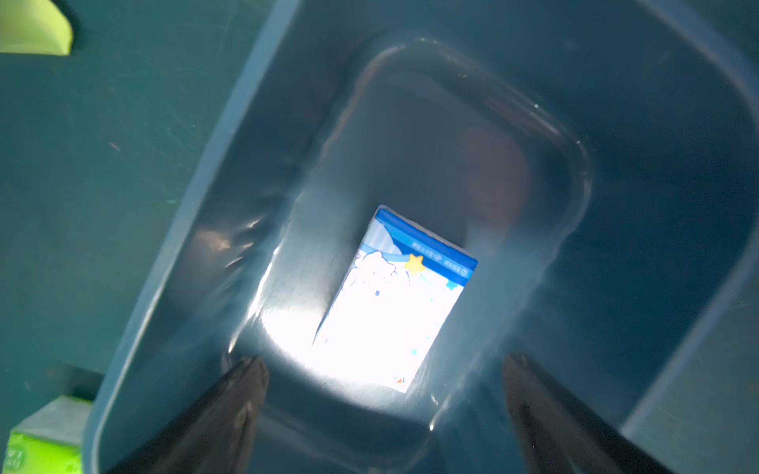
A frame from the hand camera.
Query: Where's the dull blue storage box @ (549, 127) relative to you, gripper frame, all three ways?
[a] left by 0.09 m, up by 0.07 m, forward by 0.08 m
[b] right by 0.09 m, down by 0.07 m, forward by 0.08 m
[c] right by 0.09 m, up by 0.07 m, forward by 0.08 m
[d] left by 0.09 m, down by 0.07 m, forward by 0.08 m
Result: [c] right by 0.09 m, up by 0.07 m, forward by 0.08 m
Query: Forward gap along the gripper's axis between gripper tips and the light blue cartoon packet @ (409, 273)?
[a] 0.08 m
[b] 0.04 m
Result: [b] 0.04 m
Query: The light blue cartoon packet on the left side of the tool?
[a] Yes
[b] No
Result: [b] No
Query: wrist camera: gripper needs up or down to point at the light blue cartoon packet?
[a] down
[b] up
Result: [b] up
